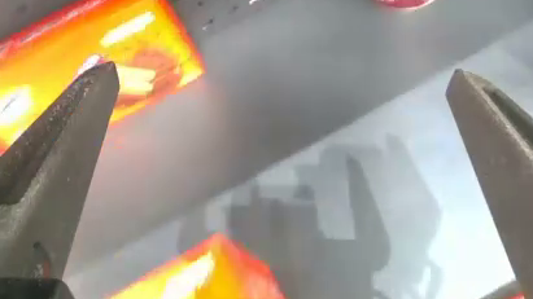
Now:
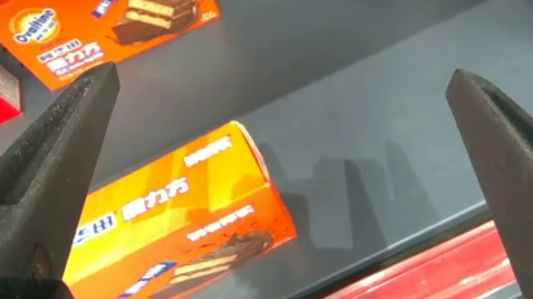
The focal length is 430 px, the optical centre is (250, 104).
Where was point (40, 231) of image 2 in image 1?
on the gripper
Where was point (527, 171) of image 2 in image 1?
on the gripper
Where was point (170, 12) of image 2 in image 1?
[151, 75]
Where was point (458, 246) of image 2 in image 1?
out of view
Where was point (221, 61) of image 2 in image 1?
[207, 125]
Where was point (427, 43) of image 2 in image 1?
[421, 99]
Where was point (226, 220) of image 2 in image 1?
out of view
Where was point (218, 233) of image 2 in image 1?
out of view
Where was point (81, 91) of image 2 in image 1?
on the gripper
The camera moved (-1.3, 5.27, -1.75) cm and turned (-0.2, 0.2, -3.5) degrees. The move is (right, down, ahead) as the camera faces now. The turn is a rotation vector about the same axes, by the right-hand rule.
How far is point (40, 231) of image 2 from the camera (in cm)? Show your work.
Match in image 1: it moves with the camera, so can't triangulate
Depth by eye ≈ 8.1 cm
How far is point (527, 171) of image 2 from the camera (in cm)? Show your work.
Match in image 1: it moves with the camera, so can't triangulate
Depth by eye ≈ 8.8 cm
